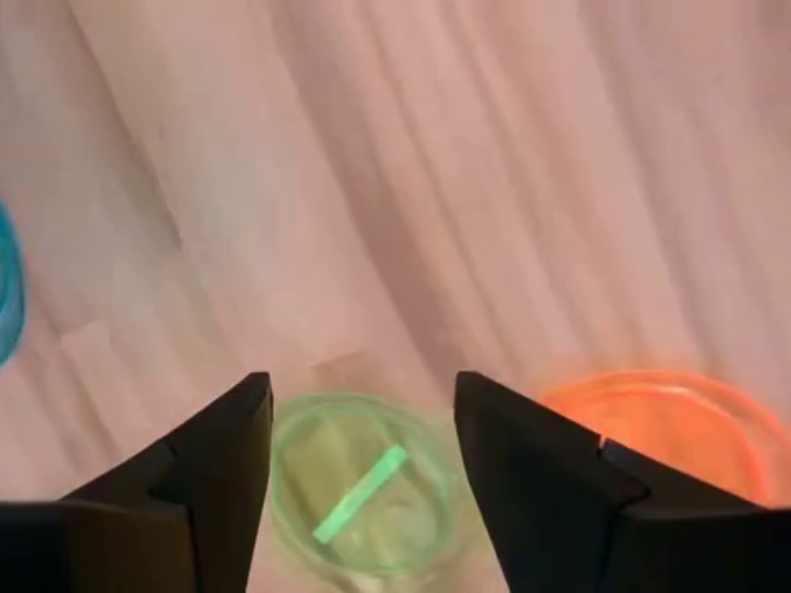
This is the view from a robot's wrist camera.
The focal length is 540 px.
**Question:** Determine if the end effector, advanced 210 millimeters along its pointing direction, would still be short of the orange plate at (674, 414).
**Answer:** nope

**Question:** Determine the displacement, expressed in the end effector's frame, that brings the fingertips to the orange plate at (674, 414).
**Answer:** right 7.1 inches, then down 4.0 inches, then forward 5.9 inches

